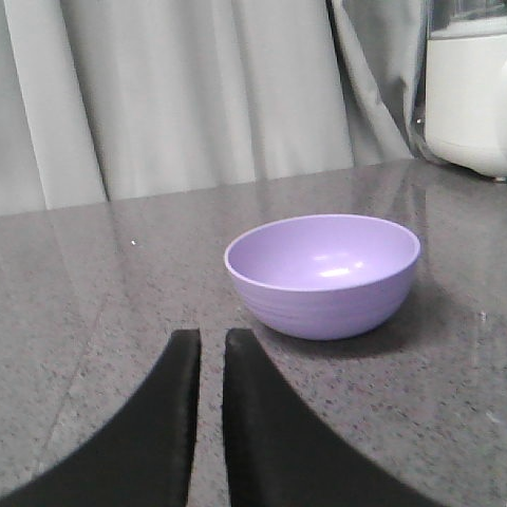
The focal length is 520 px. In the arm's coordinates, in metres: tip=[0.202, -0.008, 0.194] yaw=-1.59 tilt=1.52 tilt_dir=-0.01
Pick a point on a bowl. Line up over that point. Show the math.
Bowl: at (321, 277)
Where the gripper would land: below the picture
Gap right in the picture ≈ 0.079 m
Gap up in the picture ≈ 0.267 m
Picture right, in the arm's axes = (cos(yaw), sin(yaw)) = (cos(-1.59), sin(-1.59)) = (-0.019, -1.000)
Picture up, in the arm's axes = (-sin(yaw), cos(yaw)) = (1.000, -0.019)
Move = gap right × picture right + gap up × picture up = 0.079 × (-0.019, -1.000) + 0.267 × (1.000, -0.019) = (0.265, -0.084) m
Target = tip + move = (0.202, -0.008) + (0.265, -0.084) = (0.467, -0.092) m
Distance to move = √(0.265² + (-0.084)²) = 0.278 m
Lined up to begin with (within 0.02 m)? 0.278 ≥ 0.02, so no
